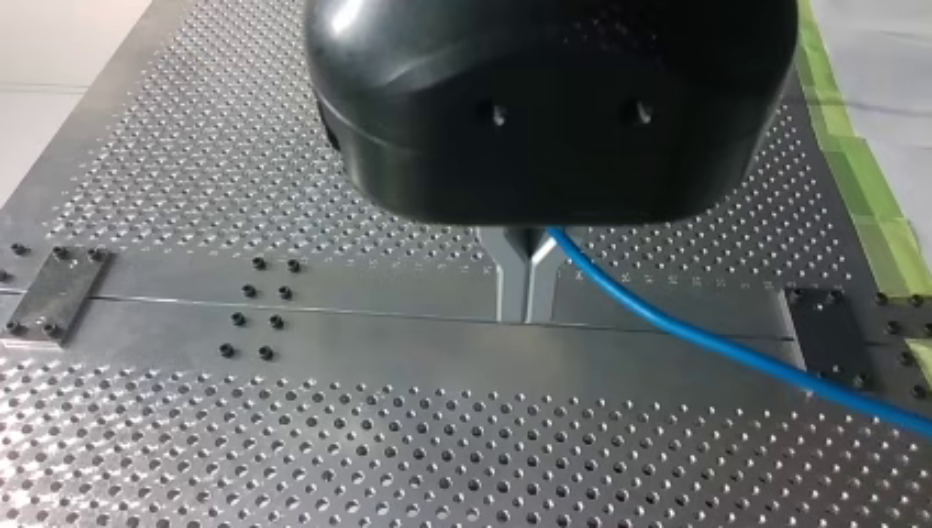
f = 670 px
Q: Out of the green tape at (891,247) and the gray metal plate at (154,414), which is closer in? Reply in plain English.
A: The gray metal plate, by the look of it.
